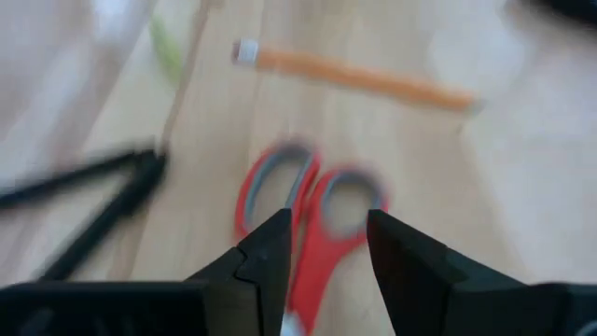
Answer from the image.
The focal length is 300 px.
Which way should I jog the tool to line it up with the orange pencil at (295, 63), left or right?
left
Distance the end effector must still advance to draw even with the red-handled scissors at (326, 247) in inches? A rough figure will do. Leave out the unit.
1
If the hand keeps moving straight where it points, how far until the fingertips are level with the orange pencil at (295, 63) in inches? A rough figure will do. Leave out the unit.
6
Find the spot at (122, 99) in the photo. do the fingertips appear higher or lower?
lower
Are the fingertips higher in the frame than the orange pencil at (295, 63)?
no
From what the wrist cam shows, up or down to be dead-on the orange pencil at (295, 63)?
up
